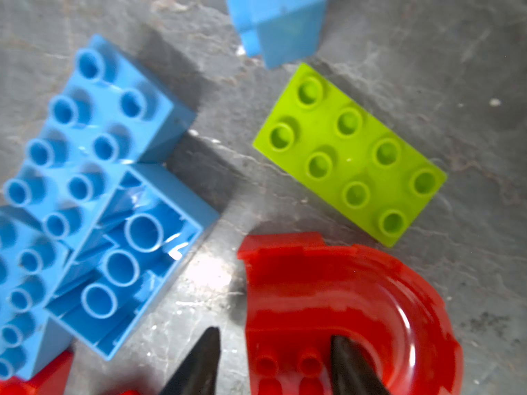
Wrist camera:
In the real world, how long is the lime green lego at pixel <320, 136>? Use a full sentence. The maximum extent of the lime green lego at pixel <320, 136> is roughly 6.3 cm.
What's the distance from my viewpoint to the lime green lego at pixel <320, 136>? Use a full sentence. The photo places the lime green lego at pixel <320, 136> at a depth of 8.1 cm.
